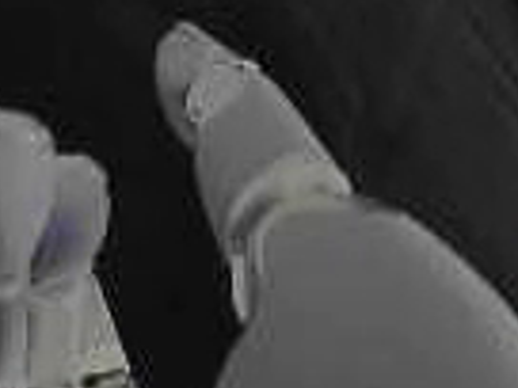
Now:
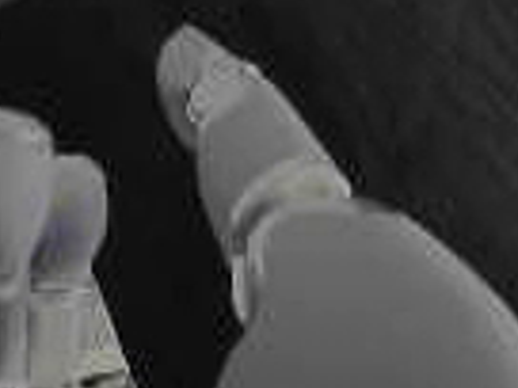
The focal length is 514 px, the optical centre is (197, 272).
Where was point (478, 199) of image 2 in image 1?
[458, 186]
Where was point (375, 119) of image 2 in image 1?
[355, 105]
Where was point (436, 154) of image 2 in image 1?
[416, 140]
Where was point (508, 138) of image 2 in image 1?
[490, 126]
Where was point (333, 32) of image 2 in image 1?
[313, 16]
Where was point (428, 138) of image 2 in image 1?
[409, 125]
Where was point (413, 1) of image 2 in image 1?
out of view
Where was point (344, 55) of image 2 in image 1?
[324, 39]
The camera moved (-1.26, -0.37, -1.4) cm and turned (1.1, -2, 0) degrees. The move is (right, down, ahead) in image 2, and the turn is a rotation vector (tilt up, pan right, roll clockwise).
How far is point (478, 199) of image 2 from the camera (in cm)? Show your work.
Same point in image 1: (458, 186)
Lens distortion: too large to triangulate
Estimated depth ≈ 135.0 cm
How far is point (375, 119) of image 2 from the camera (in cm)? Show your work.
Same point in image 1: (355, 105)
Lens distortion: too large to triangulate
Estimated depth ≈ 124.3 cm
